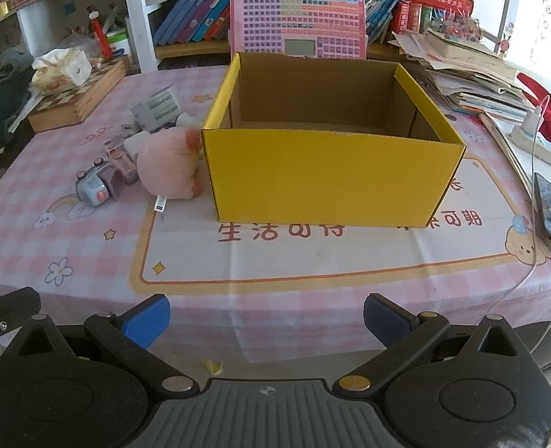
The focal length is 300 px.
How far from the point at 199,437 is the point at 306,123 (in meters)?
0.47

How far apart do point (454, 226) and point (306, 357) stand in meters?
0.24

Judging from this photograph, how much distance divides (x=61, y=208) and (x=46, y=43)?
0.79 metres

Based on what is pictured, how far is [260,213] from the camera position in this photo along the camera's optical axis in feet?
1.03

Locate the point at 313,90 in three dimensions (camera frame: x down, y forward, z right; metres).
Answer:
(-0.198, 0.415, 0.057)

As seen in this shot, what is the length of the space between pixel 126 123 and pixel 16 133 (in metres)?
0.33

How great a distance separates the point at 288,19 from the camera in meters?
0.58

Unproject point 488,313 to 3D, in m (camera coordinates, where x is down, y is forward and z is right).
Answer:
(0.105, 0.281, 0.255)

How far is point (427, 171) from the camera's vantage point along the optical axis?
259 mm

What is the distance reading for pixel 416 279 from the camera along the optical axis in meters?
0.28

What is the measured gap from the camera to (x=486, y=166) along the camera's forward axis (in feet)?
1.36

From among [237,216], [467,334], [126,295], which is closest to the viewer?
[467,334]

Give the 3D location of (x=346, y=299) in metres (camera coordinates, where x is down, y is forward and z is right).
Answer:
(0.070, 0.270, 0.066)

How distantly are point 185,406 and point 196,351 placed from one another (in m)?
0.29

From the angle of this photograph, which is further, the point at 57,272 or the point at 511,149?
the point at 511,149

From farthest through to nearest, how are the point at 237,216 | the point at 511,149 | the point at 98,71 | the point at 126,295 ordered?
the point at 98,71 → the point at 511,149 → the point at 237,216 → the point at 126,295

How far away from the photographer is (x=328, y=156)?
0.827 ft

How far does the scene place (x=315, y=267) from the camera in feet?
0.96

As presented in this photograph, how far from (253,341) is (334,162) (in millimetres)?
191

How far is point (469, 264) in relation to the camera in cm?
29.2

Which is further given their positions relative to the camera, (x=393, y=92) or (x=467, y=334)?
(x=393, y=92)

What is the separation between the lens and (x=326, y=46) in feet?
2.00

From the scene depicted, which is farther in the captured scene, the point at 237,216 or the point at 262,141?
the point at 237,216
